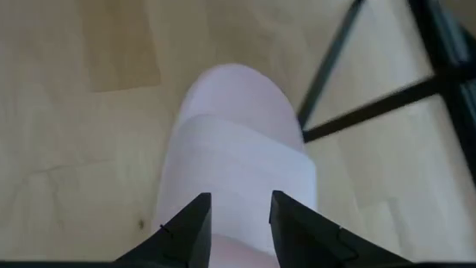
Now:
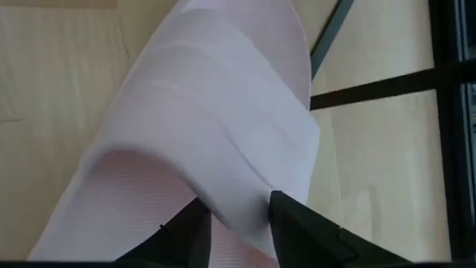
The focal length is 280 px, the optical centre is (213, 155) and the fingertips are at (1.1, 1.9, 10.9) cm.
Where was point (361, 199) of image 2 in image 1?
[381, 211]
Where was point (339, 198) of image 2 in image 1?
[357, 211]
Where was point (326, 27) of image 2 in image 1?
[322, 66]
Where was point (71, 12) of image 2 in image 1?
[138, 90]
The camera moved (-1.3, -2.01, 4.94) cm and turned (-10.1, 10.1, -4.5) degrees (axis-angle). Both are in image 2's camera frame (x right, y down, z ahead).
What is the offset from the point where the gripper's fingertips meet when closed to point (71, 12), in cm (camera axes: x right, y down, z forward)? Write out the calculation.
Same point in image 1: (138, 90)
Lens distortion: small, but the shift is too small to rely on once the turn is undone
Depth ≈ 12.1 cm
Right of the camera = (x − centre x) × depth / focal length = (71 − 213) × 12.1 / 280 = -6.1 cm
Down from the camera = (y − centre y) × depth / focal length = (12 − 155) × 12.1 / 280 = -6.2 cm
From the fingertips = (right, down, depth) − fingertips = (-6.1, -6.2, 12.1) − (1.1, 1.9, 10.9) = (-7.2, -8.1, 1.2) cm
Would the fingertips close on that exact spot? no
